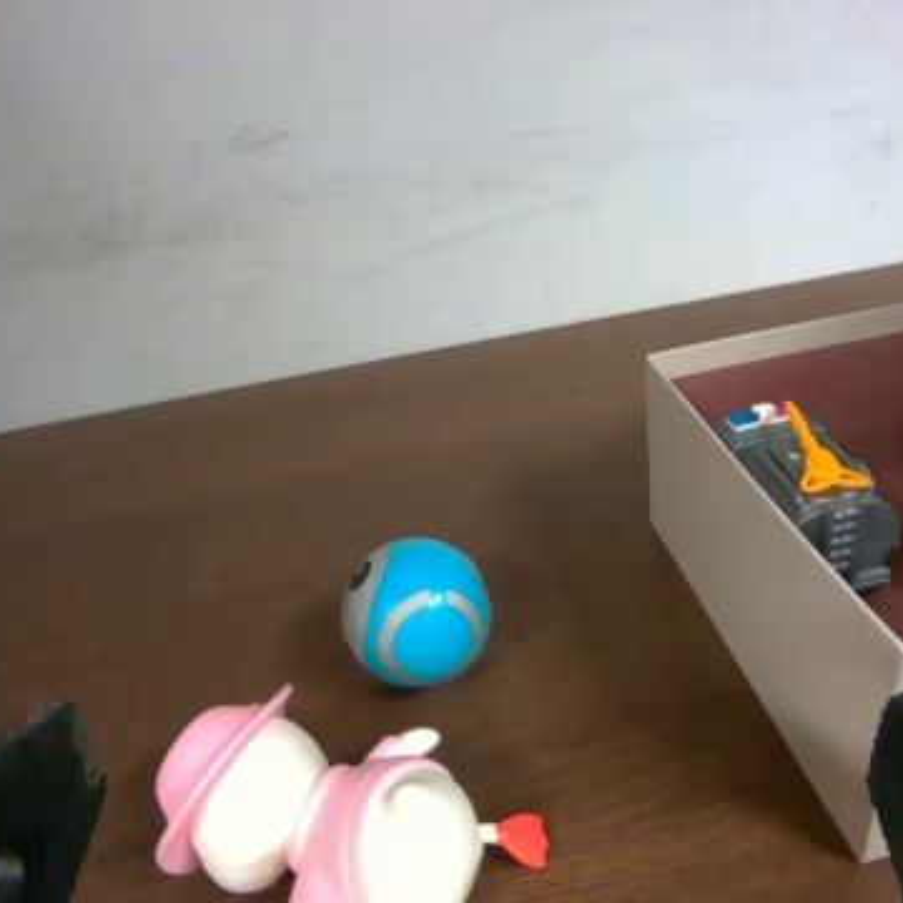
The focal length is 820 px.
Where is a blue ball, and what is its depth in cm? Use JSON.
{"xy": [420, 618], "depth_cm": 30.4}
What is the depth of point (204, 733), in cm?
25.7
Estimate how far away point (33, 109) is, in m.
0.51
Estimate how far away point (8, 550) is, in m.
0.47
